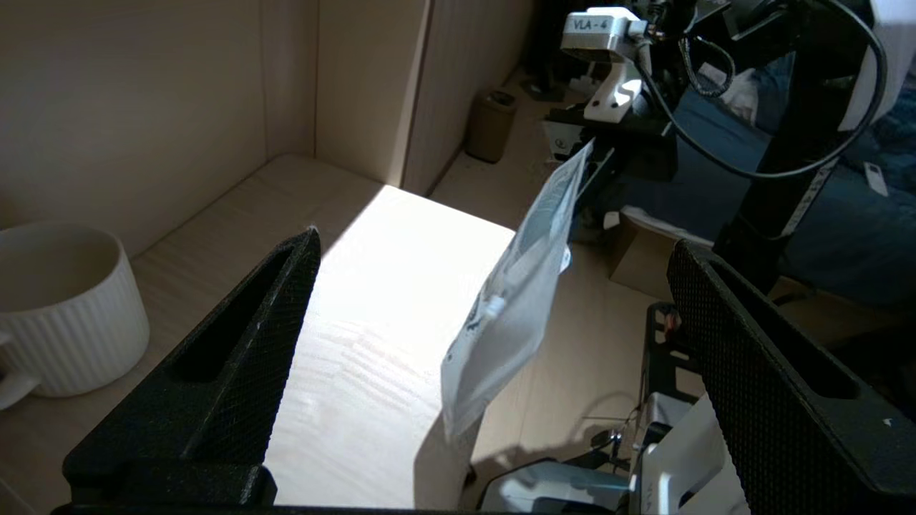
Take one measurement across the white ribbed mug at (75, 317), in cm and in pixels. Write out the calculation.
True size ≈ 12.1 cm
Opposite edges: (75, 224), (75, 395)
Size in pixels = 395 − 224 = 171 px
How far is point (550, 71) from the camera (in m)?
3.124
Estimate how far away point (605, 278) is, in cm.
176.2
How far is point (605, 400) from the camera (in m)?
1.359
